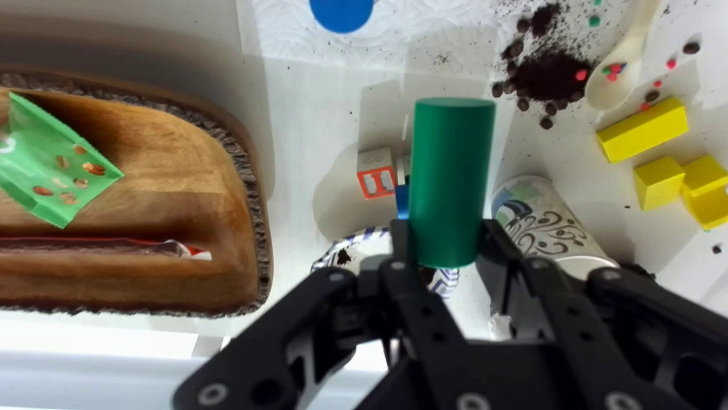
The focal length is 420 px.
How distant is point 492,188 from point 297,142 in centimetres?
18.4

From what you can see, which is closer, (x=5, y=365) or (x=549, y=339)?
(x=549, y=339)

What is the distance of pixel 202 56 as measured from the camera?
310 millimetres

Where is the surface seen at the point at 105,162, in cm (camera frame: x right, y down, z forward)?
(-20.9, -3.5, 33.4)

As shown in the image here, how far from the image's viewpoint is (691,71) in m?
0.313

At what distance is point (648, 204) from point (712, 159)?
0.059 meters

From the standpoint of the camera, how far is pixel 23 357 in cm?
61.8

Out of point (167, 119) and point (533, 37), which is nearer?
point (533, 37)

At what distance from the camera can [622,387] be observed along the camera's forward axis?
0.073 metres

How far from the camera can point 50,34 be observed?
0.300 meters

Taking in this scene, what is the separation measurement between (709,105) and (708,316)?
314mm

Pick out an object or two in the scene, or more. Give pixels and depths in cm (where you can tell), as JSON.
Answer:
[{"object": "green block", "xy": [451, 165], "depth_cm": 14.4}, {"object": "blue block", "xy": [343, 13]}]

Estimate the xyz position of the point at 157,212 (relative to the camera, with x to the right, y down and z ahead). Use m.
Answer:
(-0.196, 0.005, 0.391)

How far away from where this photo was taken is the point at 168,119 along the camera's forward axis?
325mm

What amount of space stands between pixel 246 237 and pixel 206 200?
5.0 cm

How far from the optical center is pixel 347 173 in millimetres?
380

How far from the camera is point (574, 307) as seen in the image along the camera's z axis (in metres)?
0.100
